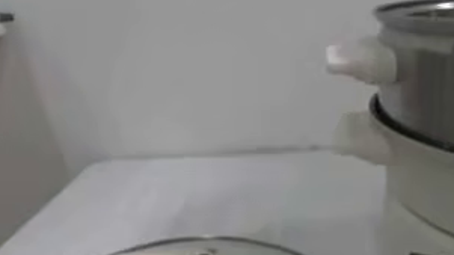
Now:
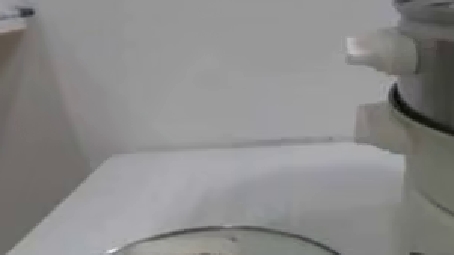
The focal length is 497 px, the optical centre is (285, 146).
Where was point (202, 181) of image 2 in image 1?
[184, 190]
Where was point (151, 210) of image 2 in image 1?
[131, 219]
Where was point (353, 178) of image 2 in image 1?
[336, 187]
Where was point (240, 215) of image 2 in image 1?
[221, 224]
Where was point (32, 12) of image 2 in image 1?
[11, 18]
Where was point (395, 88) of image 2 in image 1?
[376, 97]
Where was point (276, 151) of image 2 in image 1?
[259, 160]
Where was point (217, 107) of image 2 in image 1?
[200, 115]
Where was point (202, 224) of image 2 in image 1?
[183, 233]
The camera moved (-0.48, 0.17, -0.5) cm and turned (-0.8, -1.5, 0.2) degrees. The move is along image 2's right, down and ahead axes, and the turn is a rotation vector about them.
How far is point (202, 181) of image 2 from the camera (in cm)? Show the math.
Same point in image 1: (184, 190)
Lens distortion: small
With the camera's turn undone = (184, 190) rotated by (0.8, 1.5, -0.2) degrees = (198, 183)
Shift in x = 198 - 202 = -4 px, too small to triangulate
Depth ~ 62.6 cm
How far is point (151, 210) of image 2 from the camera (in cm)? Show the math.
Same point in image 1: (131, 219)
Lens distortion: small
With the camera's turn undone = (131, 219) rotated by (0.8, 1.5, -0.2) degrees = (146, 212)
Shift in x = 146 - 151 = -5 px, too small to triangulate
Depth ~ 56.2 cm
